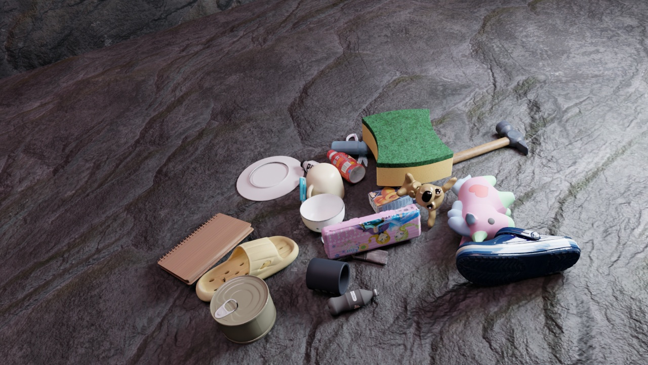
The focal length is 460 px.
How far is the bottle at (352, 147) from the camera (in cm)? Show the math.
Edge pixels: (331, 147), (368, 148)
Real span ≈ 11.2 cm
Span in pixels = sqrt((368 - 331)^2 + (148 - 147)^2) = 37 px
Distance from the camera = focal length * real span / span in pixels = 460 * 11.2 / 37 = 139.2 cm
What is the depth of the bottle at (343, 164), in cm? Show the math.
Edge pixels: (327, 151), (362, 179)
Real span ≈ 12.6 cm
Span in pixels = sqrt((362 - 327)^2 + (179 - 151)^2) = 45 px
Distance from the camera = focal length * real span / span in pixels = 460 * 12.6 / 45 = 128.8 cm
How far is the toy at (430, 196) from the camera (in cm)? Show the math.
Edge pixels: (454, 177), (428, 227)
Real span ≈ 13.5 cm
Span in pixels = sqrt((454 - 428)^2 + (227 - 177)^2) = 56 px
Distance from the camera = focal length * real span / span in pixels = 460 * 13.5 / 56 = 110.9 cm
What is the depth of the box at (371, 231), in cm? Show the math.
Edge pixels: (323, 243), (420, 218)
Real span ≈ 23.8 cm
Span in pixels = sqrt((420 - 323)^2 + (243 - 218)^2) = 100 px
Distance from the camera = focal length * real span / span in pixels = 460 * 23.8 / 100 = 109.5 cm
